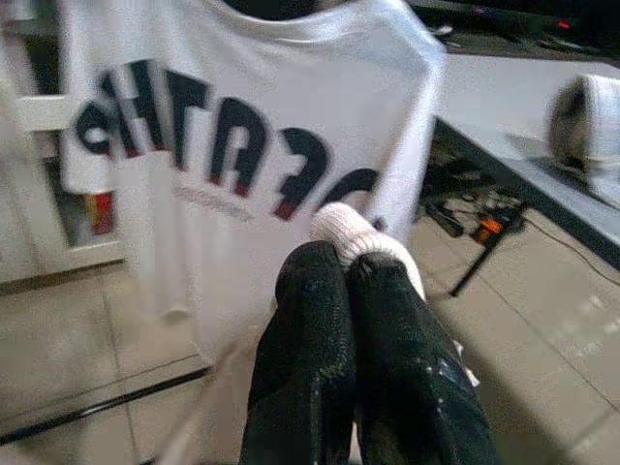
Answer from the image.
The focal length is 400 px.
Pixel x=275, y=192 sits 42.1cm from the camera.
The cloth at x=355, y=228 lies at roughly 9.1cm from the camera.
Looking through the camera, pixel x=132, y=176 is about 48.7cm away.
Of pixel x=72, y=350 and pixel x=207, y=268, the more remote from the camera is pixel x=72, y=350.
